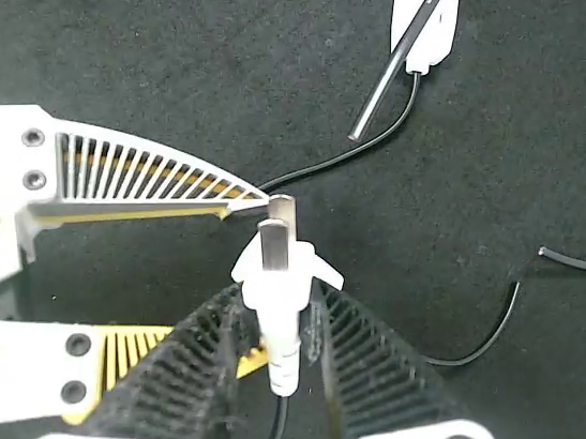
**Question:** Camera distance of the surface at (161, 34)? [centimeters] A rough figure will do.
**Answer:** It's 25 cm away.

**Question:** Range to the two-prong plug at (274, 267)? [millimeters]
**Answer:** Close to 104 mm.

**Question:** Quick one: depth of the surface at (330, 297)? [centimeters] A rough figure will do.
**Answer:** I'd say 12 cm.

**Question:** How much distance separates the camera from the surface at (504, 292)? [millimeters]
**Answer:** I'd estimate 266 mm.

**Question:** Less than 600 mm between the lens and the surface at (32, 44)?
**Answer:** yes

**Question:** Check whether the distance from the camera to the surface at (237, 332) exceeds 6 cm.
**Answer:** yes

